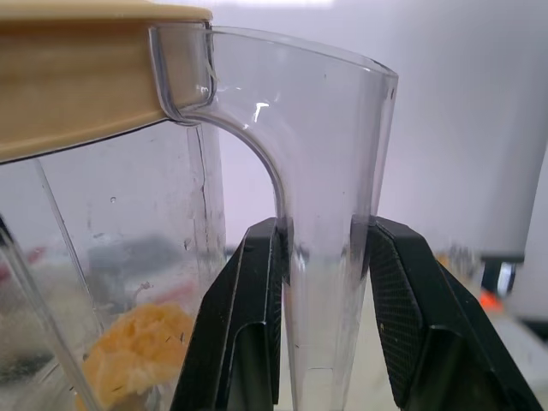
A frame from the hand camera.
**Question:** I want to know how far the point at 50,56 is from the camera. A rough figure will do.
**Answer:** Roughly 0.06m.

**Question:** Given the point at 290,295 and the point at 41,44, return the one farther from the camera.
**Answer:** The point at 290,295.

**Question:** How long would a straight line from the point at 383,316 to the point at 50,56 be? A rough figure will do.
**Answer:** Roughly 0.09m.

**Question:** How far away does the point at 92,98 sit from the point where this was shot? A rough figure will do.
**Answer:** Roughly 0.07m.

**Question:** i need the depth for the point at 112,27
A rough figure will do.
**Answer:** Roughly 0.06m.

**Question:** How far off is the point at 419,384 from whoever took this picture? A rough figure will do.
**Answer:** Roughly 0.06m.

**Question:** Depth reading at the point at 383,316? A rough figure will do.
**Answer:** Roughly 0.08m.

